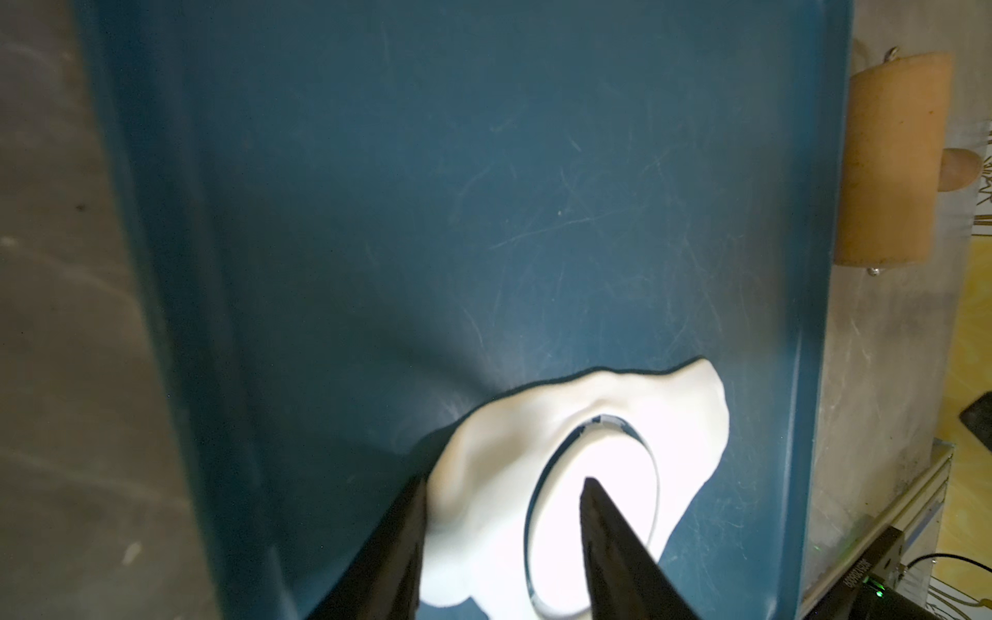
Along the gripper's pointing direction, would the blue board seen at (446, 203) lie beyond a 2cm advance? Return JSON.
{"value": true}

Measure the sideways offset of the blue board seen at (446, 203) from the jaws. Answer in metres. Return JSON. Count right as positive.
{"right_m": -0.014}

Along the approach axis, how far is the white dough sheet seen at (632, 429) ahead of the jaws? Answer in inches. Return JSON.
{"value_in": 1.5}

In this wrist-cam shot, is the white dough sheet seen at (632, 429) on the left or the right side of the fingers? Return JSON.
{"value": "right"}

